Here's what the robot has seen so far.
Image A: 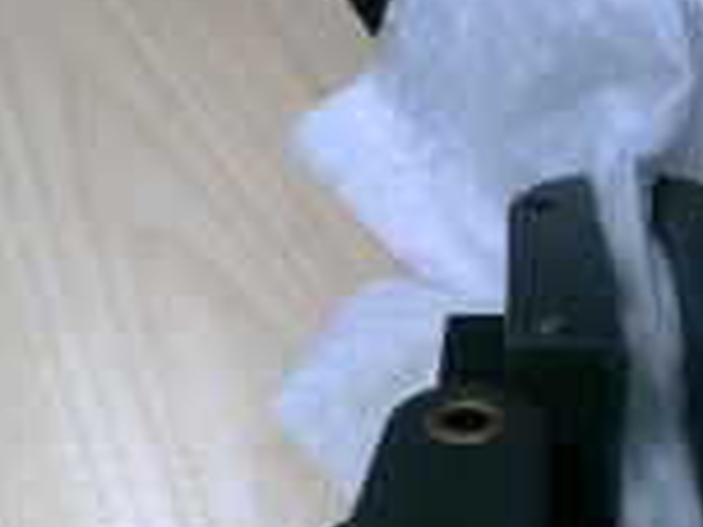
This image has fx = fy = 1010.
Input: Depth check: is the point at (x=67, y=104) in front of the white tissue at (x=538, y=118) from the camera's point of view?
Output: no
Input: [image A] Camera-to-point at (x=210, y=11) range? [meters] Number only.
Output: 0.192
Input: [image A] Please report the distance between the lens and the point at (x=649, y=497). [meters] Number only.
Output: 0.079
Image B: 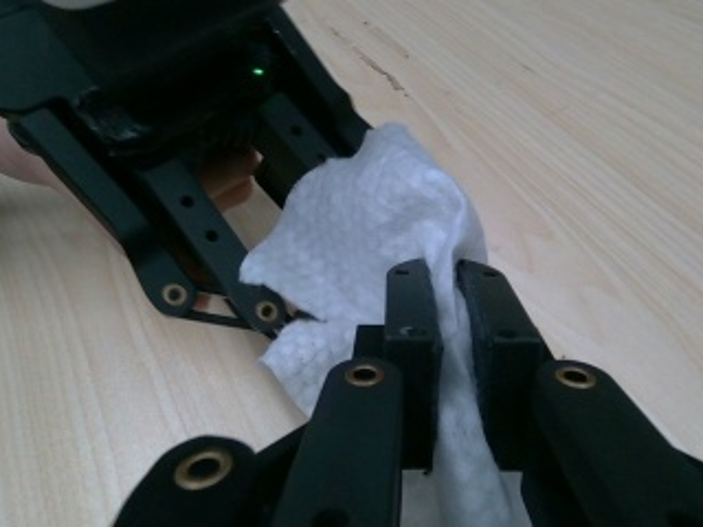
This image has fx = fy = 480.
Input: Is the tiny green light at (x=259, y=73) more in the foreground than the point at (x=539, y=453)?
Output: no
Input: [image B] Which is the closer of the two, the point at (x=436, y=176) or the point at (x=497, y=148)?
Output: point at (x=436, y=176)
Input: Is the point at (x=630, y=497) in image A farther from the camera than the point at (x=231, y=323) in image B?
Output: no
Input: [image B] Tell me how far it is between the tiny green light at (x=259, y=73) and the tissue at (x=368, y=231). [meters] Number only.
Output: 0.056
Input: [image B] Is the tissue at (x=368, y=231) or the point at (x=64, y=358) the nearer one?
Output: tissue at (x=368, y=231)
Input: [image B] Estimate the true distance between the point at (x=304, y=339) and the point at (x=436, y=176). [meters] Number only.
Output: 0.045
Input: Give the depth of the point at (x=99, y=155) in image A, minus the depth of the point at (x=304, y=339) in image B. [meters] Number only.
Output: 0.073
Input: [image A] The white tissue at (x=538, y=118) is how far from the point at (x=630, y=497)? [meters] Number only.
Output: 0.040
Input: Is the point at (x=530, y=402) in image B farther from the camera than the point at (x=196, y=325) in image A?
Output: no
